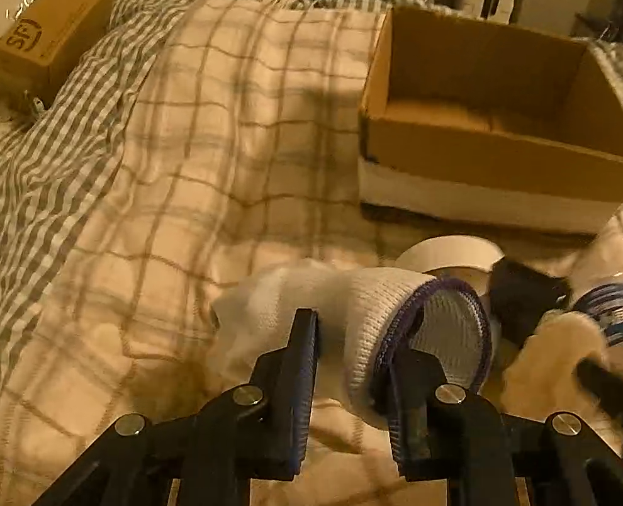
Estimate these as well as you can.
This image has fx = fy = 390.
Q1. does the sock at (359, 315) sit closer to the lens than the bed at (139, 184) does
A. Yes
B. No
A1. A. Yes

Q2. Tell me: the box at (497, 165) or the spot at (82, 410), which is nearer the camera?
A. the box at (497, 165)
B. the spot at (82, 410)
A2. B. the spot at (82, 410)

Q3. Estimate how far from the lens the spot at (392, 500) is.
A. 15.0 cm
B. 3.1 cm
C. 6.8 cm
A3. A. 15.0 cm

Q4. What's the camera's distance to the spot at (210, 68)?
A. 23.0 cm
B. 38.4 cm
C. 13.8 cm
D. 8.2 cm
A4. B. 38.4 cm

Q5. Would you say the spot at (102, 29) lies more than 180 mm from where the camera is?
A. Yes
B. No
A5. A. Yes

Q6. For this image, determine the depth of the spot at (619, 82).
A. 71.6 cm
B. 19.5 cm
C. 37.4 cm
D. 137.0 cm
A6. C. 37.4 cm

